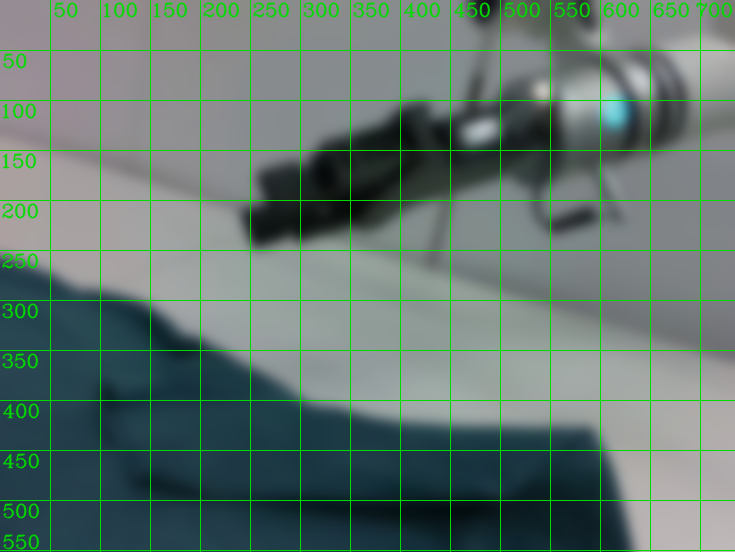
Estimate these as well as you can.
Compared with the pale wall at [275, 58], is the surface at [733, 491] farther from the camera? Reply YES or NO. NO.
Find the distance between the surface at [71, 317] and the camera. 51.4 cm.
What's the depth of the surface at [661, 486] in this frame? 47.7 cm.
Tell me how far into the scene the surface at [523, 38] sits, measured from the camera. 72.2 cm.
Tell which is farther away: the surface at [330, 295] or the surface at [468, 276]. The surface at [468, 276].
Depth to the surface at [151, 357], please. 48.2 cm.
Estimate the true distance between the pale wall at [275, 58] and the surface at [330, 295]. 29.2 cm.
